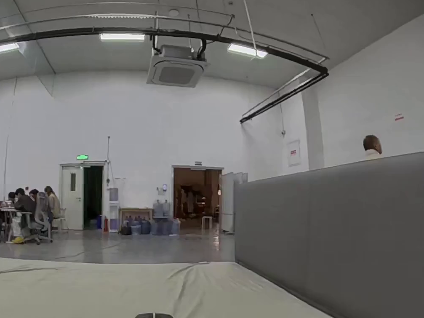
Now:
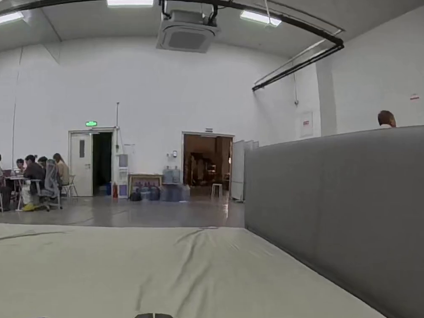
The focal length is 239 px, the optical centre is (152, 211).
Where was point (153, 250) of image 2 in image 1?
[145, 287]
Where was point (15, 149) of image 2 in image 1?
[6, 181]
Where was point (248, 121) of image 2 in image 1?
[237, 152]
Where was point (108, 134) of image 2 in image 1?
[99, 168]
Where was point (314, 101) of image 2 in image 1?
[300, 130]
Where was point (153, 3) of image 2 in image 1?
[144, 38]
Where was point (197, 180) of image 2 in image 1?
[187, 213]
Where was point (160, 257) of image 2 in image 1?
[152, 294]
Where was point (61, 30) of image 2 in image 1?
[55, 63]
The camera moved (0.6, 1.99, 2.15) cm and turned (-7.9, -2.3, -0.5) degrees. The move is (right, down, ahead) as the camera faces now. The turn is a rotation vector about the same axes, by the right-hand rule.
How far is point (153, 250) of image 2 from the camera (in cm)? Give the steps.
Match in image 1: (145, 287)
Lens distortion: small
Without the rotation = (145, 287) rotated by (7.9, 2.3, 0.5) degrees = (154, 252)
Shift in y = 252 - 250 = 2 px, too small to triangulate
Estimated depth ~ 104.2 cm
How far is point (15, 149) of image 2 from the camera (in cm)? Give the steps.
Match in image 1: (6, 181)
Lens distortion: too large to triangulate
Estimated depth ~ 674.8 cm
